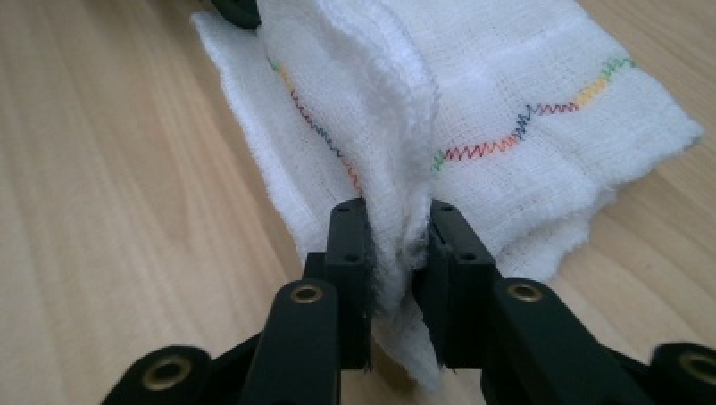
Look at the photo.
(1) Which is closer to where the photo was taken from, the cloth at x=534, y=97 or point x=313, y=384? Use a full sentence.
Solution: Of the cloth at x=534, y=97 and point x=313, y=384, the one in front from the camera's view is point x=313, y=384.
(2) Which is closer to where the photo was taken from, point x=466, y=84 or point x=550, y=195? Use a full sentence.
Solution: Of point x=466, y=84 and point x=550, y=195, the one in front from the camera's view is point x=550, y=195.
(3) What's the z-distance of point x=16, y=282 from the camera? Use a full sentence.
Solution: The depth at point x=16, y=282 is 10.9 cm.
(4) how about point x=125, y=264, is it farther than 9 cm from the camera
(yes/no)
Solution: Yes.
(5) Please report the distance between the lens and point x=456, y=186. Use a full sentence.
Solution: Point x=456, y=186 is at a depth of 10.8 cm.
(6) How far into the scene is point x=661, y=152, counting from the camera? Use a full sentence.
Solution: By my estimate, point x=661, y=152 is 11.5 cm from the camera.
